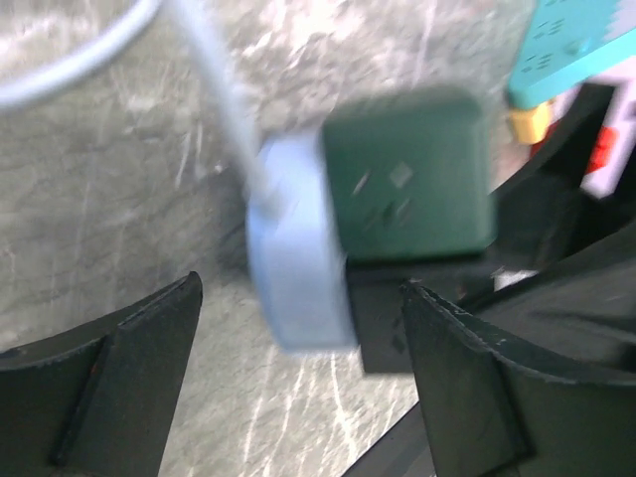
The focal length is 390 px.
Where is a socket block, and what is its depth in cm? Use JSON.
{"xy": [407, 159], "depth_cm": 13.0}
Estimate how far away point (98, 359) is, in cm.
8.0
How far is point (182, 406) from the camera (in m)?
0.193
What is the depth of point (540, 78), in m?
0.374
